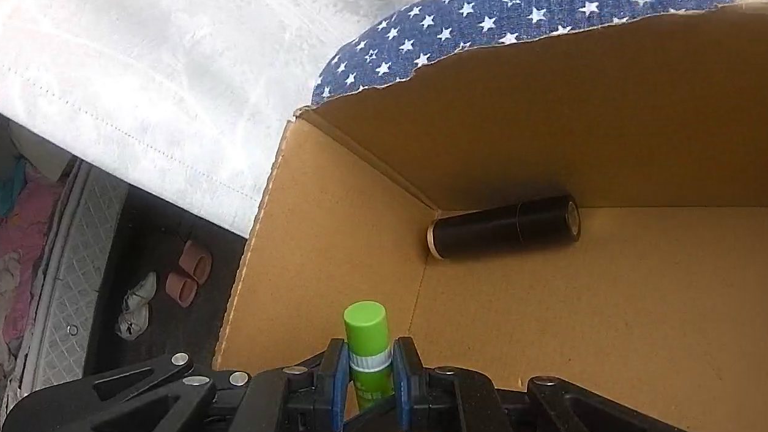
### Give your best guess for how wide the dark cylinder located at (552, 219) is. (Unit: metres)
It's about 0.021 m across.

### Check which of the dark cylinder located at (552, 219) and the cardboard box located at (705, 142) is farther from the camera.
The farther one is the dark cylinder.

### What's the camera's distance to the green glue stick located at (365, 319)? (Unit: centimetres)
Estimated at 12.1 cm.

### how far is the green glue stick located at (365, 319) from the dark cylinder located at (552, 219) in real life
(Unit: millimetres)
Around 114 mm.

